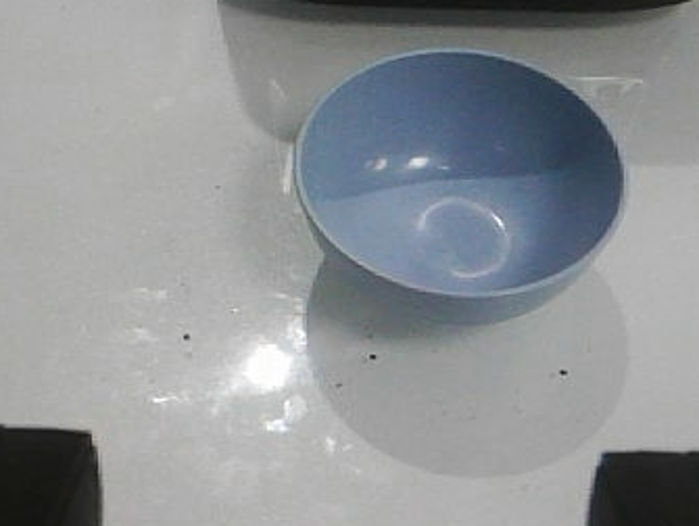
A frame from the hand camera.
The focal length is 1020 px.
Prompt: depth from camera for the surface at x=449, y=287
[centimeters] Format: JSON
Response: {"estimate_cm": 44.2}

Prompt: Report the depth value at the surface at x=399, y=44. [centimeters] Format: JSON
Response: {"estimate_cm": 54.6}

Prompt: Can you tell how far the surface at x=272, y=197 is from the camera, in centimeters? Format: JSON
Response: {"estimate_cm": 48.1}

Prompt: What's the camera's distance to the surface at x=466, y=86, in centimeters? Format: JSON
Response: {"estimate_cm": 46.3}

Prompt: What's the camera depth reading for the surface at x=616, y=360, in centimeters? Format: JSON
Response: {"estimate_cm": 42.8}

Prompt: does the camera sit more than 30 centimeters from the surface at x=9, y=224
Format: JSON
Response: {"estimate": true}

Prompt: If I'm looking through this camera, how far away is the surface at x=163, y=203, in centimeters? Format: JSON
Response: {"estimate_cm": 47.7}

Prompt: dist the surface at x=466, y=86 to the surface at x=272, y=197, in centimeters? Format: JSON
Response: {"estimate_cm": 10.3}

